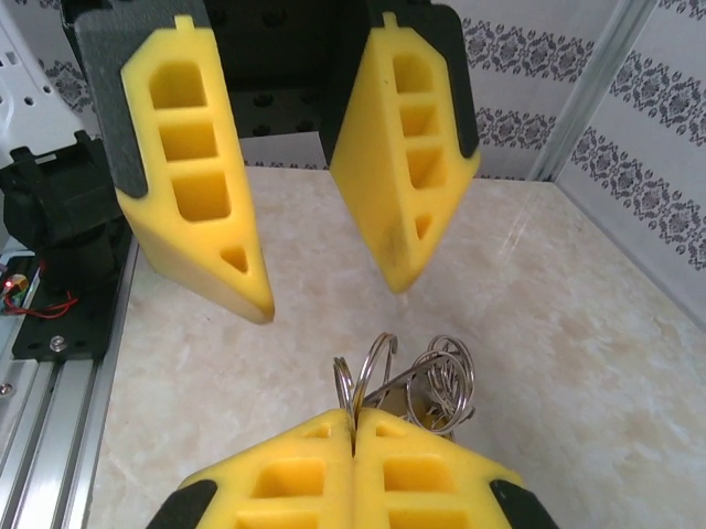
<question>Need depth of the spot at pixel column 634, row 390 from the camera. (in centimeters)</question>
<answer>47.2</answer>
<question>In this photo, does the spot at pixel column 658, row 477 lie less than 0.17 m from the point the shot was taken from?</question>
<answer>No</answer>
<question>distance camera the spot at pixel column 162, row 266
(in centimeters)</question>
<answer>9.9</answer>
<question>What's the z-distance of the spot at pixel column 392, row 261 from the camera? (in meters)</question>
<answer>0.115</answer>
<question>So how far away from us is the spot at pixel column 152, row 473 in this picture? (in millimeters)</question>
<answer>320</answer>
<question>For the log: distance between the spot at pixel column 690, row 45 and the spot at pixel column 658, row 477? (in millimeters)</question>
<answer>611</answer>
